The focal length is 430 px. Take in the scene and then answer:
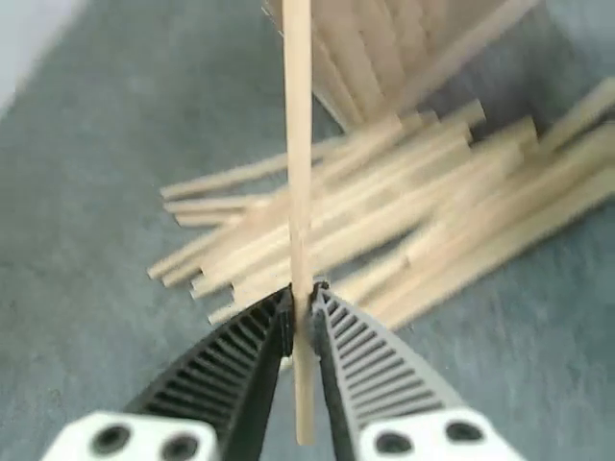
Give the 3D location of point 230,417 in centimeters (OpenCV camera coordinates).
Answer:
(-1.5, 3.6, 8.3)

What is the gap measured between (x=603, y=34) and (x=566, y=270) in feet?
0.43

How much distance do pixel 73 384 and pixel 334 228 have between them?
216mm

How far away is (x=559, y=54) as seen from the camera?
238 mm

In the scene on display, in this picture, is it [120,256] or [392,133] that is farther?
[120,256]

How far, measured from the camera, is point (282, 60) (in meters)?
0.31

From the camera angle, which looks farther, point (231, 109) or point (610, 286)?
point (231, 109)

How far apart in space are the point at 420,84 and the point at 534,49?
0.211ft

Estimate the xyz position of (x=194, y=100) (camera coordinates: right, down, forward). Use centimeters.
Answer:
(-8.4, -9.6, 32.6)

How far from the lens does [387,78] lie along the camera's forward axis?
0.753 feet

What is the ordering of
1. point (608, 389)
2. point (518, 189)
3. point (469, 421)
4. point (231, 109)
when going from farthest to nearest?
point (231, 109) > point (518, 189) > point (608, 389) > point (469, 421)

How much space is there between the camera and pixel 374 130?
264 millimetres

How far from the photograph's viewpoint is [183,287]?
0.29 m

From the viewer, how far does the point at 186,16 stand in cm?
34.7

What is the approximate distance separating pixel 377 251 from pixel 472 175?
66 mm

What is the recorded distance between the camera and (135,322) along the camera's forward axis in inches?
11.75

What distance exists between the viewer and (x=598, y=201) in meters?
0.22

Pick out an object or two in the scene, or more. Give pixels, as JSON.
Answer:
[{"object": "single wooden chopstick", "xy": [299, 173]}]
